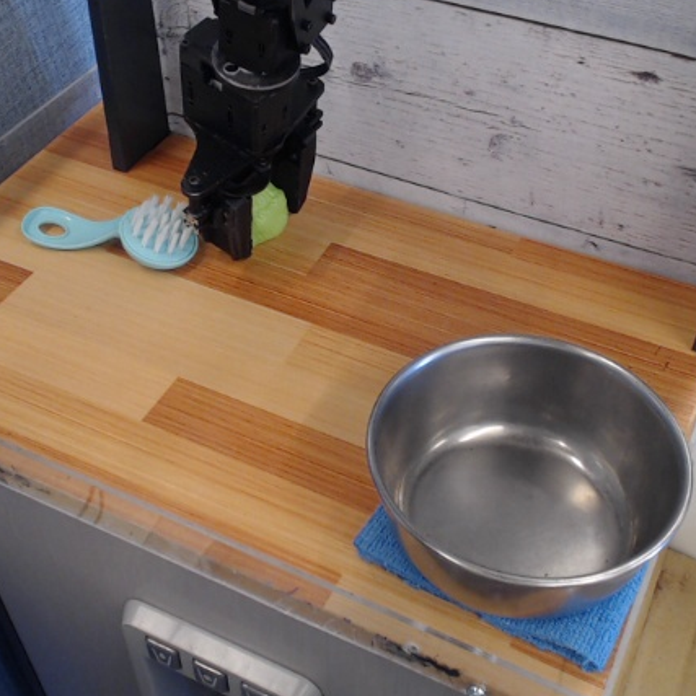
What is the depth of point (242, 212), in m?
0.48
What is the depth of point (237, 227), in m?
0.49
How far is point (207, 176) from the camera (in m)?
0.46
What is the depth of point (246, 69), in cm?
43.8
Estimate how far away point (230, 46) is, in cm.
43.2
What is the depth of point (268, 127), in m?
0.47
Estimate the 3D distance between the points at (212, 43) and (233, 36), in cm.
2.5
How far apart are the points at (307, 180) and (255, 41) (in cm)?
11.8
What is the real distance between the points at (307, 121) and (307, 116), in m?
0.003
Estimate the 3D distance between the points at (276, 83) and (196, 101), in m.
0.05
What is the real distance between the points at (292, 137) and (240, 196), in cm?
5.2
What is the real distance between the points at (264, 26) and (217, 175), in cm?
7.6
